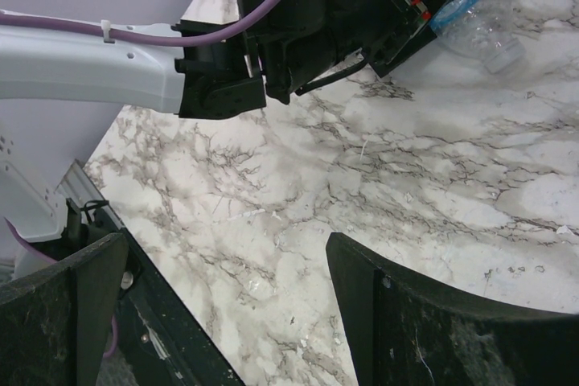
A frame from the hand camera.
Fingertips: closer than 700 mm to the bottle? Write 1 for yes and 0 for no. 1
